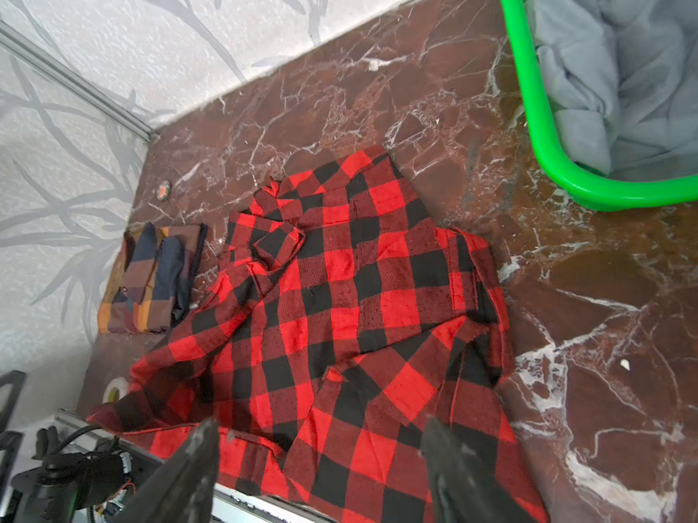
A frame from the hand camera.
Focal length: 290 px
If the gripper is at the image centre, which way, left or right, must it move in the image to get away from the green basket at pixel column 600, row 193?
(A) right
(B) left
B
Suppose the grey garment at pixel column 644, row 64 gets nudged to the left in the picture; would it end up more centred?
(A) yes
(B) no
A
